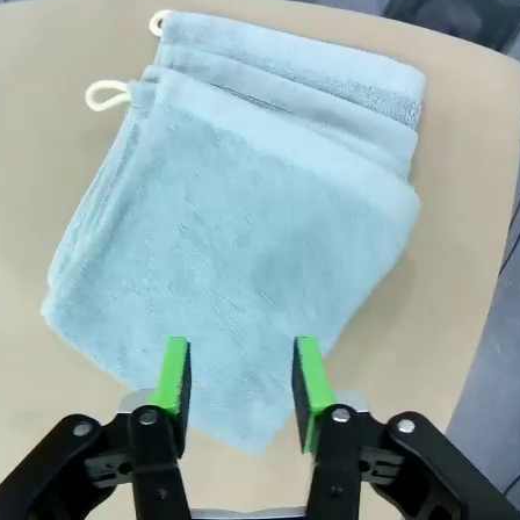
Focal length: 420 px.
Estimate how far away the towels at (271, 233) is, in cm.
25.1
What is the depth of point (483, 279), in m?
0.240
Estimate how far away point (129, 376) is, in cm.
24.6
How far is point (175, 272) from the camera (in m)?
0.244
